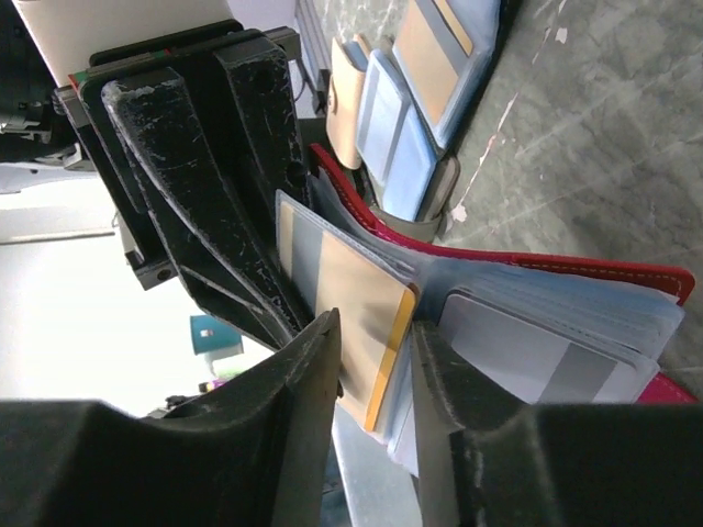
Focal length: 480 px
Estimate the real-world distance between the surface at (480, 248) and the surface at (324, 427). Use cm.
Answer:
19.2
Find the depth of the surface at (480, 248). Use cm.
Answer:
27.9
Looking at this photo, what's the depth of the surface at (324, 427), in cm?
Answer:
11.3
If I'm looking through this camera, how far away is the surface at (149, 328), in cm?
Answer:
293.7
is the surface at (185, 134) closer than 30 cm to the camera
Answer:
Yes
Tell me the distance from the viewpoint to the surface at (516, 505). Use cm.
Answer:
3.5
